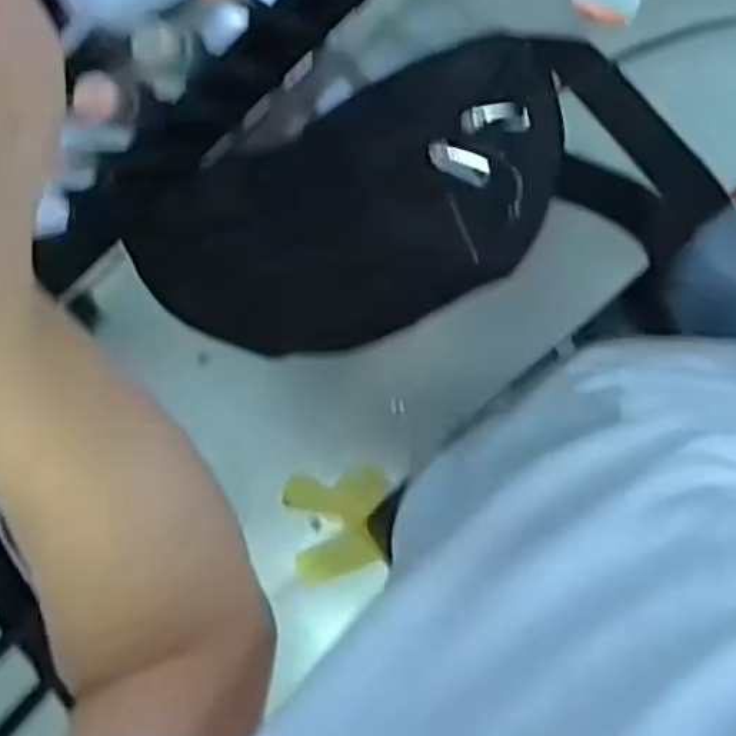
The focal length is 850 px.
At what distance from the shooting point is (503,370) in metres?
0.568

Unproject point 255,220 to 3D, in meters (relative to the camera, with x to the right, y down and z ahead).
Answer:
(-0.071, -0.096, 0.532)

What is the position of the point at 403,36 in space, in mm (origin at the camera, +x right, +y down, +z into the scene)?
(24, -220, 529)

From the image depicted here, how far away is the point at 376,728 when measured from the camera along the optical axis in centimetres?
32.1

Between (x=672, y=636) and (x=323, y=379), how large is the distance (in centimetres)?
29.9

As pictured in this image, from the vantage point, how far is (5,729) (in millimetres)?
556

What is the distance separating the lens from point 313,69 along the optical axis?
52.7cm

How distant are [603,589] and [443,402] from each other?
0.697 ft

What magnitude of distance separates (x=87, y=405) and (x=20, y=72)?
118 mm

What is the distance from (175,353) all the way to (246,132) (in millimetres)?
164

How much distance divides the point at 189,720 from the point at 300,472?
0.803 ft

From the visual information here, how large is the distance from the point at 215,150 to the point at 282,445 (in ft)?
0.681

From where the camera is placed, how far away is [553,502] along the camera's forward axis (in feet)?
1.464

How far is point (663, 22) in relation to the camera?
515mm

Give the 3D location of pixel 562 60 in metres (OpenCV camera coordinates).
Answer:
(0.119, -0.188, 0.489)

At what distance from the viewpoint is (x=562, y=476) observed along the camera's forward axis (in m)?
0.466

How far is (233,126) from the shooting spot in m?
0.529

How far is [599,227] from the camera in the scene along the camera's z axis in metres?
0.535
